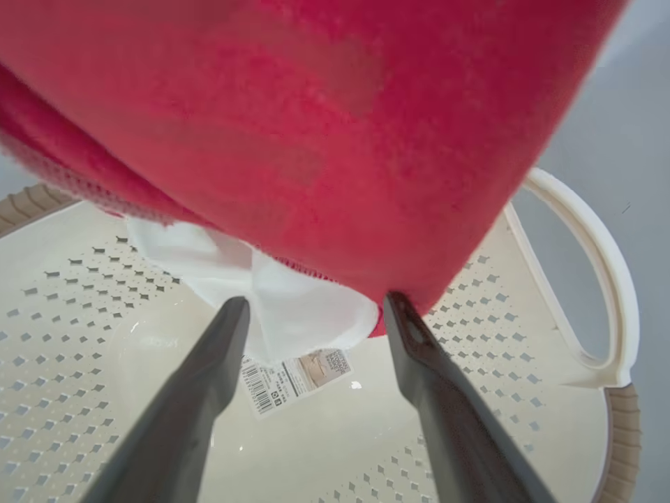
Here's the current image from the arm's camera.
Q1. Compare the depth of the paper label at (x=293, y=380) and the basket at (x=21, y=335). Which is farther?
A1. paper label

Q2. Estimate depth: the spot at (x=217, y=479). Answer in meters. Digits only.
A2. 0.223

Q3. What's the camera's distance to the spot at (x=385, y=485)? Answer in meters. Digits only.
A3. 0.222

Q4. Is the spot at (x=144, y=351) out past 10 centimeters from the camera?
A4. Yes.

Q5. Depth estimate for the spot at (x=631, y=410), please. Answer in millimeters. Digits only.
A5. 134

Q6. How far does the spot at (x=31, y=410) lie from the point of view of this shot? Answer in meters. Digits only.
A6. 0.170

